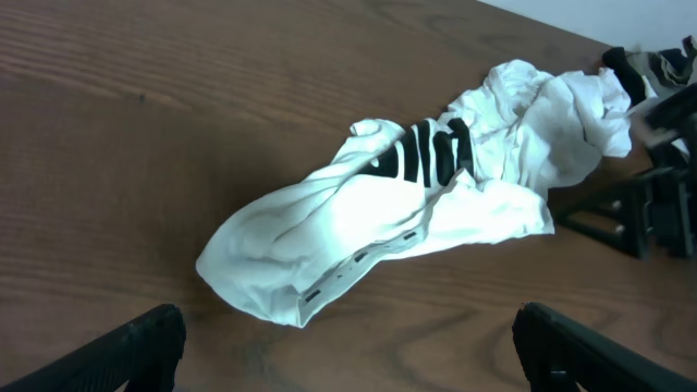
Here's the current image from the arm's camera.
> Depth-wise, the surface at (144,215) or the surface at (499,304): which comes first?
The surface at (144,215)
